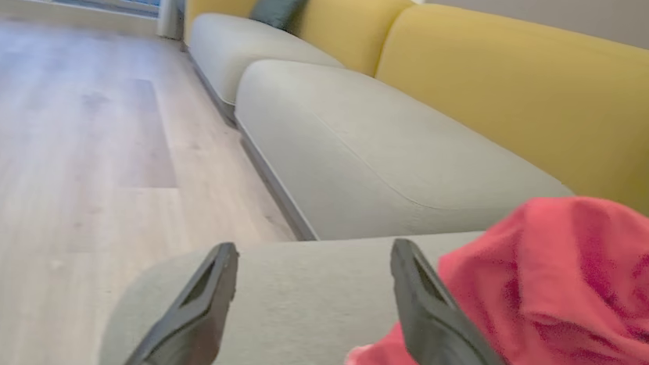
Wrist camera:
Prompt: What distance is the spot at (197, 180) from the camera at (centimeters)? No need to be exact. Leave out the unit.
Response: 128

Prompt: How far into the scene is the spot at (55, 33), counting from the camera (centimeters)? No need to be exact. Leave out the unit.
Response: 267

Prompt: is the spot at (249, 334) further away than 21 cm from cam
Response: yes

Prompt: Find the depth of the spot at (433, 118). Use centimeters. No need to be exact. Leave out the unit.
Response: 118

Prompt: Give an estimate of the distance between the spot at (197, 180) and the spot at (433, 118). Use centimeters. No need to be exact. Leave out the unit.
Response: 78

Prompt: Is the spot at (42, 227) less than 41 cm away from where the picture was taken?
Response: no

